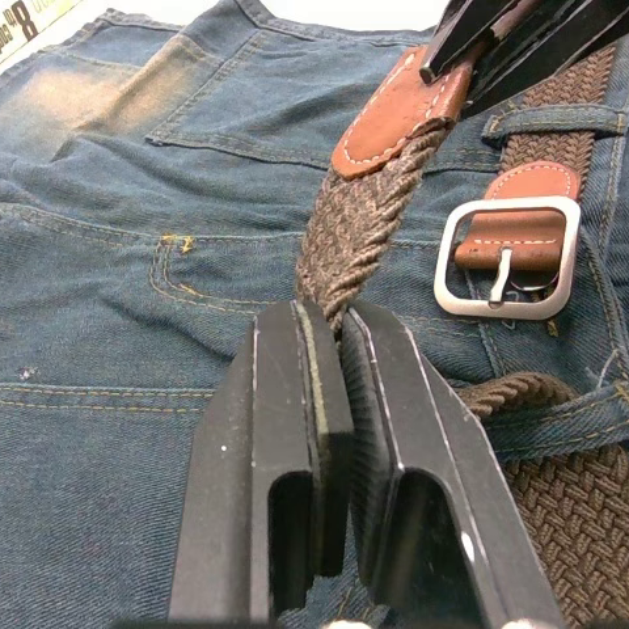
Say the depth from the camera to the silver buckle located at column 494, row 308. That's 0.173 m.
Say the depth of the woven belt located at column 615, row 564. That's 0.119 m.
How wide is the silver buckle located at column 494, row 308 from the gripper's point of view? Somewhere near 0.046 m.
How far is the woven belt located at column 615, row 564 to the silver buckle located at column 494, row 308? It's about 0.082 m.
